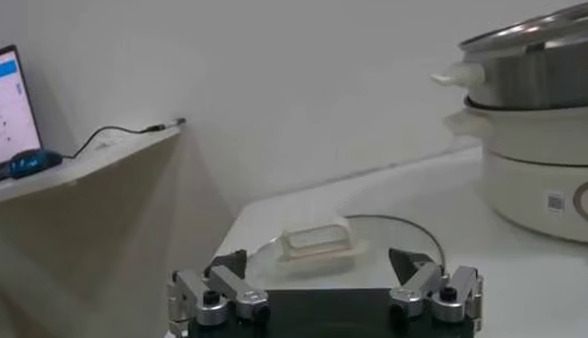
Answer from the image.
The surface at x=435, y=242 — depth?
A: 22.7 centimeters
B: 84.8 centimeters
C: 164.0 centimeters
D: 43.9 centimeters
D

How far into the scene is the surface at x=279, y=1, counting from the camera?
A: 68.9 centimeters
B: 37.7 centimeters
A

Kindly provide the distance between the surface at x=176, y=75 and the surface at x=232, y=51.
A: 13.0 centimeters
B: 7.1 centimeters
A

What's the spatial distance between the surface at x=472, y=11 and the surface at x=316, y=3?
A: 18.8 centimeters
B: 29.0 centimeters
B

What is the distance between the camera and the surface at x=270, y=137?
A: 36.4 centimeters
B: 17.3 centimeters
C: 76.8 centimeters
C

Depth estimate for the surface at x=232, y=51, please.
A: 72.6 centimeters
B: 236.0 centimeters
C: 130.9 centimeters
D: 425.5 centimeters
A

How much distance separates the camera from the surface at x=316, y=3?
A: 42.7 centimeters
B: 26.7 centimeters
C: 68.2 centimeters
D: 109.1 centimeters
C

